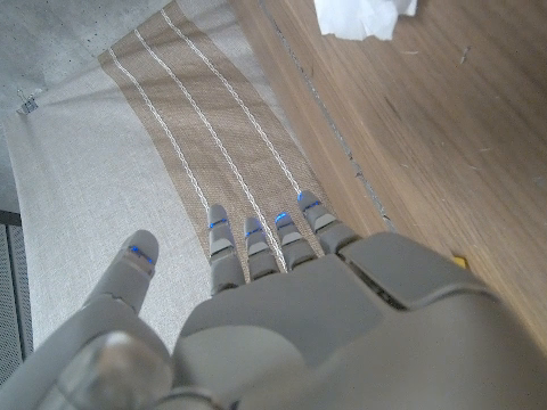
Query: Point to the tissue paper.
Result: (359, 17)
Query: Is the surface at (14, 207) farther from the camera than the surface at (416, 154)?
Result: Yes.
